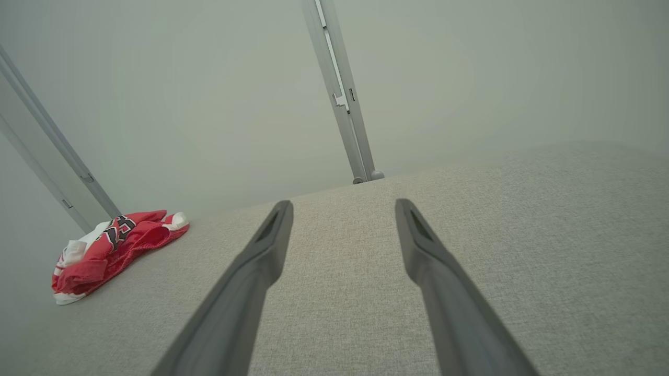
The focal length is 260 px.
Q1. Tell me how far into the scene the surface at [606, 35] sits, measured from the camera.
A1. 18.8 inches

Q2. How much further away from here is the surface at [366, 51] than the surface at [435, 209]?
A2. 9.5 inches

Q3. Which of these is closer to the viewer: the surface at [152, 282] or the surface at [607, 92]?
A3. The surface at [152, 282]

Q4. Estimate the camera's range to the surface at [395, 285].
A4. 10.2 inches

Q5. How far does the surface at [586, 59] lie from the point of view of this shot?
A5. 20.0 inches

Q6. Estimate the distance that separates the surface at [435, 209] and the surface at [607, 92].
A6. 21.9 inches

